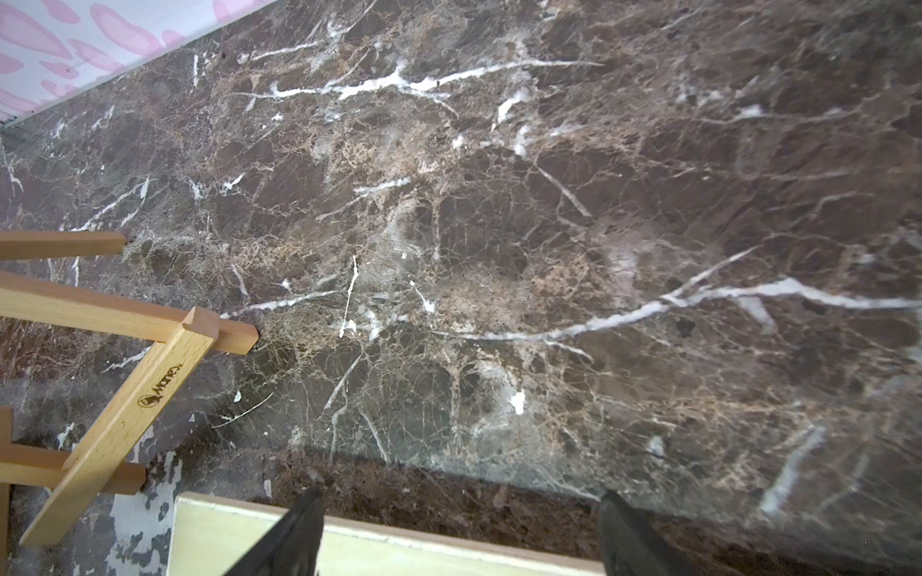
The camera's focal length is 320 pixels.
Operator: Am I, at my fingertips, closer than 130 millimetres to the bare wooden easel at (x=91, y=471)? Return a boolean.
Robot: false
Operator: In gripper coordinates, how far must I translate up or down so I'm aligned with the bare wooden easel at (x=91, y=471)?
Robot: down: 108 millimetres
